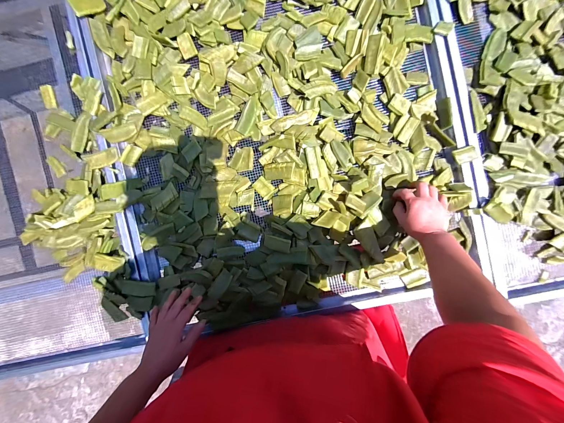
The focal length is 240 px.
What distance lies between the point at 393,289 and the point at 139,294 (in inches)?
21.97

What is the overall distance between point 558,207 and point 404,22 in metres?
0.494

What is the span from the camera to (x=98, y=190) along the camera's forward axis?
0.522 m

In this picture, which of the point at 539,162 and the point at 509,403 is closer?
the point at 509,403

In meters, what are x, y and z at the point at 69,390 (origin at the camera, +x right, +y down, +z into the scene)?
(-0.805, 0.679, 0.924)

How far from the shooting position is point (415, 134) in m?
0.533

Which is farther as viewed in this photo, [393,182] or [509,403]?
[393,182]

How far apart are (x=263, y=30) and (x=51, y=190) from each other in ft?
1.866

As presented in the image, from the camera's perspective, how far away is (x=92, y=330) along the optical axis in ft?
1.770

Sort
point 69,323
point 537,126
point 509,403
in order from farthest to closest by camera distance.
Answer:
point 69,323 > point 537,126 > point 509,403

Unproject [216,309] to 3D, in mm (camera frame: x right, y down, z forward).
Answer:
(-143, 215, 533)

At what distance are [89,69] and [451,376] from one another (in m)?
0.743

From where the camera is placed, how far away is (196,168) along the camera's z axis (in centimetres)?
55.1

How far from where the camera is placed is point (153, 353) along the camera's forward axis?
1.233 ft

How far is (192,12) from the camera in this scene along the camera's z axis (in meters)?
0.512

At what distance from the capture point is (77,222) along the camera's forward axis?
1.689 ft

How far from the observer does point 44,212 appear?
0.502 m

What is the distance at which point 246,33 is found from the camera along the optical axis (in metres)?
0.525

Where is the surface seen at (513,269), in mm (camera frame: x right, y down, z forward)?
(506, 127, 532)

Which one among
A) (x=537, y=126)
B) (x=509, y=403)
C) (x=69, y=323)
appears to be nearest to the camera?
(x=509, y=403)

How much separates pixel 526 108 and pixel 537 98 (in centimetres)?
2.9

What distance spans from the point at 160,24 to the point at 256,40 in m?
0.200
